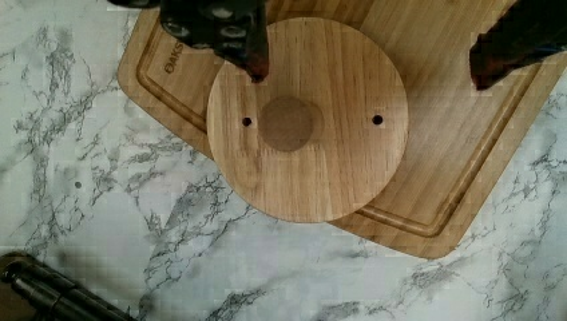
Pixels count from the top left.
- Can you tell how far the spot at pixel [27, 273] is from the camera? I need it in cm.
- I'd estimate 29.1 centimeters.
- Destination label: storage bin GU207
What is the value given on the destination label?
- GU207
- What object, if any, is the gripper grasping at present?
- Nothing
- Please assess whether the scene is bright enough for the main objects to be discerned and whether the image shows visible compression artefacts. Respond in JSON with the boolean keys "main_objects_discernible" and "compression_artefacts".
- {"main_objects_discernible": true, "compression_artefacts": true}
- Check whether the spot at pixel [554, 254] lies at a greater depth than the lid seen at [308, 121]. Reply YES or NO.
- YES.
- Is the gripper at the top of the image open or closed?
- Open
